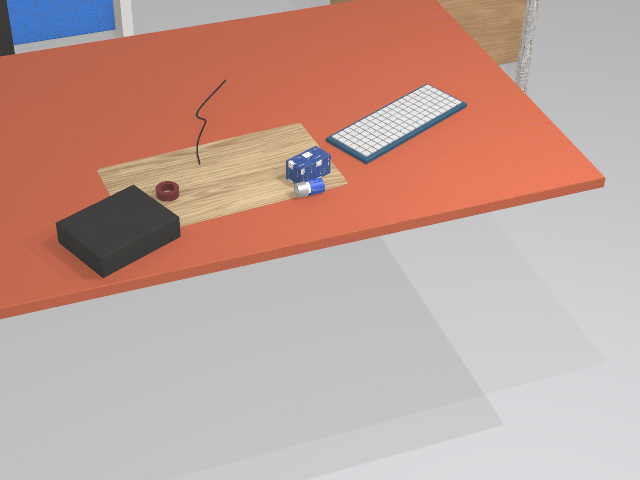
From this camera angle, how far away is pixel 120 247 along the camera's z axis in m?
2.373

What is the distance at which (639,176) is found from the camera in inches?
170.06

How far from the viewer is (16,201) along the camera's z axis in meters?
2.576

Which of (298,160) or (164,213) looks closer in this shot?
(164,213)

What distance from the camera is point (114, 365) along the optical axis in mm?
3509

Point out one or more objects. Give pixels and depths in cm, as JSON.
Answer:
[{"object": "keyboard", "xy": [395, 123], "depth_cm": 281.6}]

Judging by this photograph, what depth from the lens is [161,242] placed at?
8.048ft

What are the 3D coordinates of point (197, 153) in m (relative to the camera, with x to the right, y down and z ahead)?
(-0.281, -0.199, 2.724)

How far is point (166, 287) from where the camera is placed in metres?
3.789

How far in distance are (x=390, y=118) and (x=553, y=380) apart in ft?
3.597

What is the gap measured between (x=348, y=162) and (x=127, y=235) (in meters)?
0.577

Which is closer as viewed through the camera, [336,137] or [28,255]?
[28,255]

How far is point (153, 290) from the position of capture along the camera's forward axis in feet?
12.389

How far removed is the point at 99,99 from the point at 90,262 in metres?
0.652

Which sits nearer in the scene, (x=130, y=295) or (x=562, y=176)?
(x=562, y=176)

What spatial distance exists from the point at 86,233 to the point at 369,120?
0.774 metres

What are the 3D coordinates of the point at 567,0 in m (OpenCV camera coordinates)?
(1.126, -1.089, 5.398)

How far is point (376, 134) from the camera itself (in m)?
2.777
